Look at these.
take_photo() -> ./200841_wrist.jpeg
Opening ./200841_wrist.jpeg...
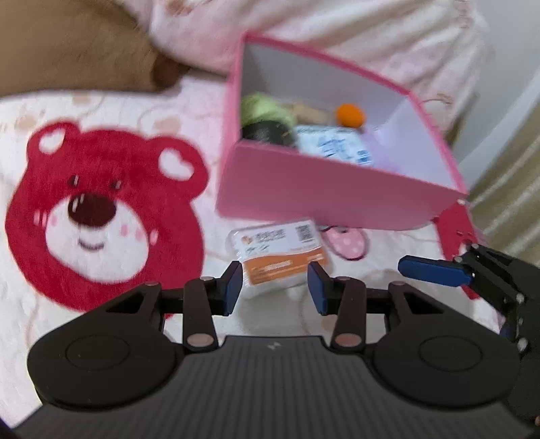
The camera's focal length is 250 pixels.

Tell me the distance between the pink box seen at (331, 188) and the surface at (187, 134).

approximately 6.8 inches

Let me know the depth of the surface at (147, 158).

approximately 9.3 inches

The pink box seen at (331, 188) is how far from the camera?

approximately 8.2 inches

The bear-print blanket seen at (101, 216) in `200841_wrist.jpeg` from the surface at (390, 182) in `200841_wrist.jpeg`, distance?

approximately 10.3 inches

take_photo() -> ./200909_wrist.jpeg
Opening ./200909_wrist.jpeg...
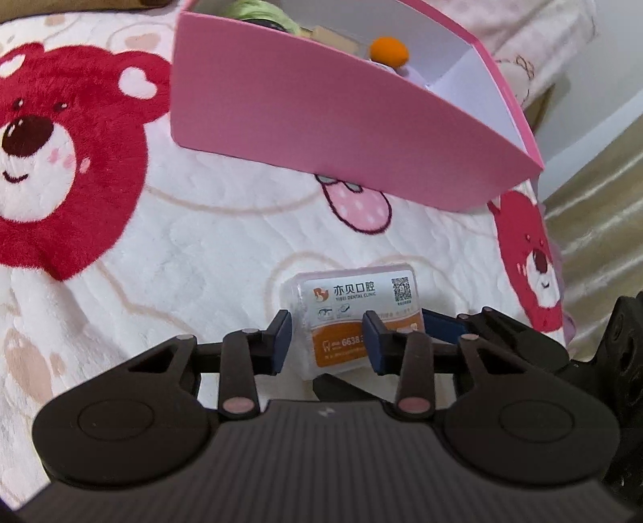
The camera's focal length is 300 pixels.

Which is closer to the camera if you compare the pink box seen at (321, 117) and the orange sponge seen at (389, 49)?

the pink box

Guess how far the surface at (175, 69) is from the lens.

approximately 4.7 inches

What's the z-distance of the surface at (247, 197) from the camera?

approximately 7.5 inches

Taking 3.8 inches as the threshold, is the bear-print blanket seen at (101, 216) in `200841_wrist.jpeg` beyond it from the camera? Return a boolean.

true

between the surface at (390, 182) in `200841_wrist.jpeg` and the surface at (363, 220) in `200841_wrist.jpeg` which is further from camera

the surface at (363, 220) in `200841_wrist.jpeg`

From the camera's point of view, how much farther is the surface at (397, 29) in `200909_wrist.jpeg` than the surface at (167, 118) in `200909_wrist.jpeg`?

approximately 3.2 inches

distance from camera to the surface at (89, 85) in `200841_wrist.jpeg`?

approximately 9.0 inches

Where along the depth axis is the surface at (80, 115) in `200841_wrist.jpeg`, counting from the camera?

approximately 8.8 inches

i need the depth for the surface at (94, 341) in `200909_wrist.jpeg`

approximately 4.6 inches

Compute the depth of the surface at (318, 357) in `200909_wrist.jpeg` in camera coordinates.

approximately 5.5 inches

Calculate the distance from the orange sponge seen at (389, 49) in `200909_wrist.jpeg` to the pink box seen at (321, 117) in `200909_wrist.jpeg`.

approximately 6.4 inches

